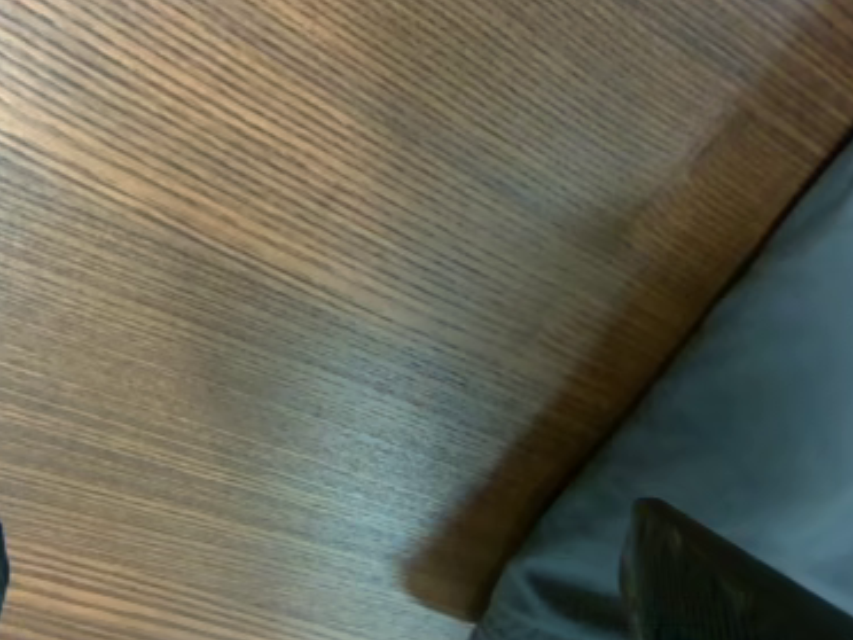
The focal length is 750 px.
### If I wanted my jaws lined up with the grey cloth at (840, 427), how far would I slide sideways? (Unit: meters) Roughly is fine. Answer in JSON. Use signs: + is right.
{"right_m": 0.17}

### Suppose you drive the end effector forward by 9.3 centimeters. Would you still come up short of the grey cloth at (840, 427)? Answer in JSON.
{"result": true}

